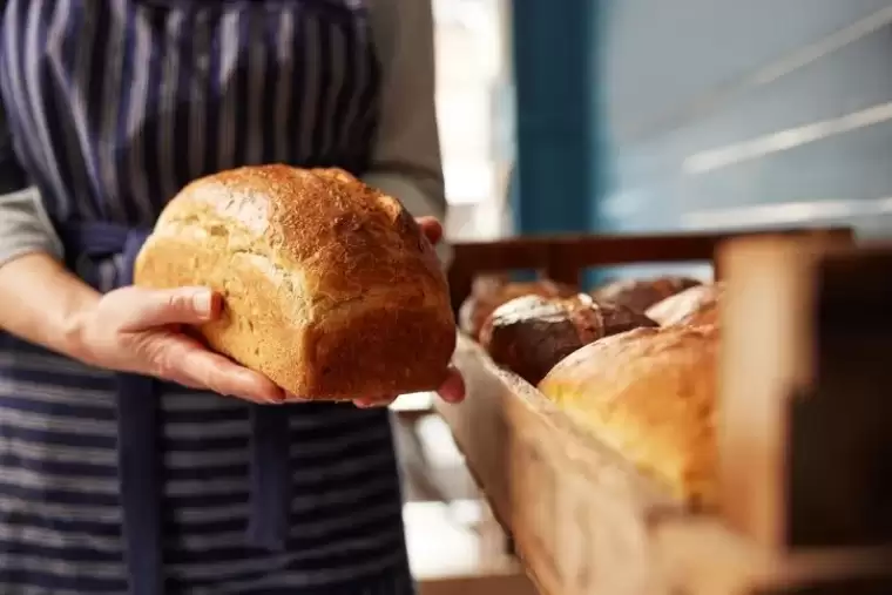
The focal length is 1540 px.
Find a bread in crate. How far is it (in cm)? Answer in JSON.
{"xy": [551, 331], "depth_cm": 153.5}
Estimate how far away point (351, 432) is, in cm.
178.2
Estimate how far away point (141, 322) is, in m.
1.412
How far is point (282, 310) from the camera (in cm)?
137.5
